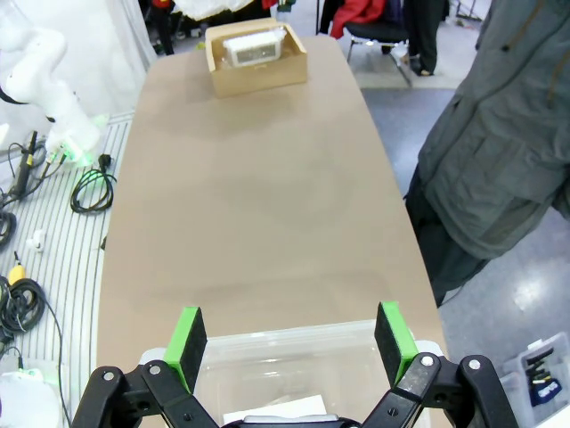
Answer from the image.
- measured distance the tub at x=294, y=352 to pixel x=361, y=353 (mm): 105
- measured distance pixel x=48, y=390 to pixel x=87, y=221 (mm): 457
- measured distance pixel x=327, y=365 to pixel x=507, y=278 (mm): 1473
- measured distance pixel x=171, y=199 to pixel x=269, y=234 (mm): 218
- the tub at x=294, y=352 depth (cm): 46.2
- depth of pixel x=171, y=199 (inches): 24.9
